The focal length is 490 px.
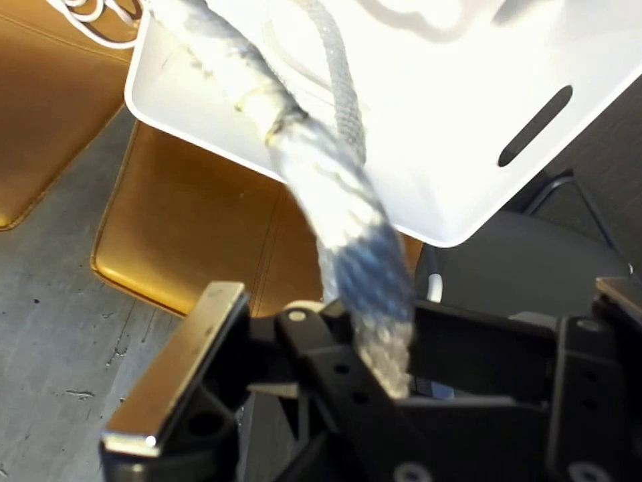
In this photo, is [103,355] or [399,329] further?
[103,355]

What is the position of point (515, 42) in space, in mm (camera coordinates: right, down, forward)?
(214, -219, 552)

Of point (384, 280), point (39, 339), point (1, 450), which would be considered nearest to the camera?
point (384, 280)

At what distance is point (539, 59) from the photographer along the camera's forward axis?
0.535 meters

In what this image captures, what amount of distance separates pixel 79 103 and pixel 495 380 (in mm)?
526

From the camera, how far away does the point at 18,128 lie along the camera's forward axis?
1.567ft

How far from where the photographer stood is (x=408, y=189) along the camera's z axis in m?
0.594

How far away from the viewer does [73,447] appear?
457 mm

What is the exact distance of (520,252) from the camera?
1159mm

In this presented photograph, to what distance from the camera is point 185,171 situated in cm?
56.1

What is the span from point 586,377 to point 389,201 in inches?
18.38

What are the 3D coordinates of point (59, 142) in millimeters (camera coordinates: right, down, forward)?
(-263, -99, 482)

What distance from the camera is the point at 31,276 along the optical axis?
0.552 meters

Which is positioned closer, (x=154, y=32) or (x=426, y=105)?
(x=154, y=32)

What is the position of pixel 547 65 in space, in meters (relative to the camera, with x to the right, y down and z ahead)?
(0.234, -0.182, 0.521)

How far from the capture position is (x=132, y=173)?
0.533m

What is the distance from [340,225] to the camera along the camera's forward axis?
0.129 meters

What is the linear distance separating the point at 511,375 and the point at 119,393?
47.7cm

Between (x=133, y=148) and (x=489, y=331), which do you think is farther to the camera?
(x=133, y=148)

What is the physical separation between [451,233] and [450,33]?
22.2cm

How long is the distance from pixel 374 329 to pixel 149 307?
517mm

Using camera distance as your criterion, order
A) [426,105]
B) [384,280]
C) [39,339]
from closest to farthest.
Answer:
1. [384,280]
2. [39,339]
3. [426,105]

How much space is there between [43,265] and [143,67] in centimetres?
28.0
